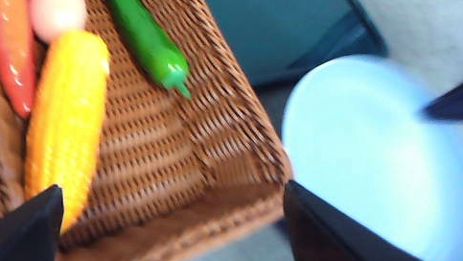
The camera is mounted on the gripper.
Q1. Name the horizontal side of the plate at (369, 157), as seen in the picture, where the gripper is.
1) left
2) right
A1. 1)

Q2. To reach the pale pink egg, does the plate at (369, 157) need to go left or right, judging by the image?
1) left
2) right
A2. 1)

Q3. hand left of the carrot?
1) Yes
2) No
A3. 2)

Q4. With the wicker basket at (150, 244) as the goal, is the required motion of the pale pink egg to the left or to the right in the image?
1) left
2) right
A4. 2)

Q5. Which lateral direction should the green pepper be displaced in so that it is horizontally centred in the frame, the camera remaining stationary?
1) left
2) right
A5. 2)

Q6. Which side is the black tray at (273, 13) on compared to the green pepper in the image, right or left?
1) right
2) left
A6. 1)

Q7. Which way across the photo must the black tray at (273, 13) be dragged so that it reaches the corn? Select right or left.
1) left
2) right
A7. 1)

